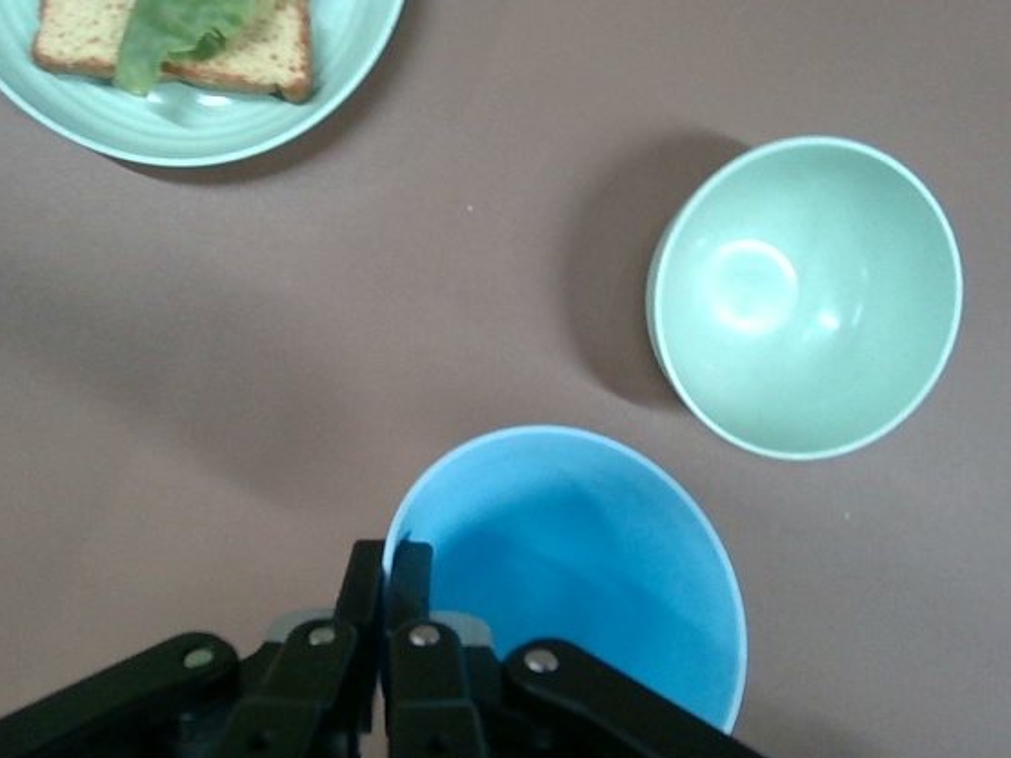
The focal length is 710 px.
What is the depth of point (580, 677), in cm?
10.6
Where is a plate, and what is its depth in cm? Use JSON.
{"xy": [359, 8], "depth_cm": 31.3}
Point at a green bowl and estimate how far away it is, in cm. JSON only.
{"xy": [806, 297], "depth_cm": 33.9}
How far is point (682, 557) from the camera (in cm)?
16.1
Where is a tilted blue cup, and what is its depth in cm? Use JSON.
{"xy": [593, 562], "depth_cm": 18.4}
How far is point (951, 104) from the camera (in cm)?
34.6
